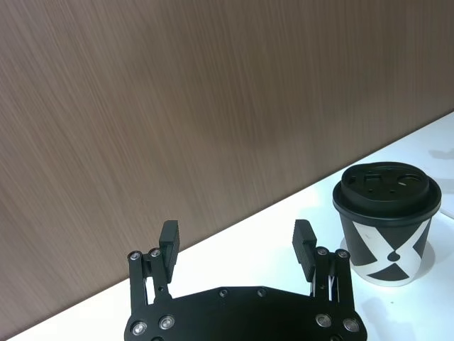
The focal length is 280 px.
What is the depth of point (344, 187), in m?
0.26
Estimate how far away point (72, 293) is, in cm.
37.2
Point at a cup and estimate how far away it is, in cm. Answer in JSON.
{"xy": [386, 202], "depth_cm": 23.0}
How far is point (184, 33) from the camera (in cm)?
33.0
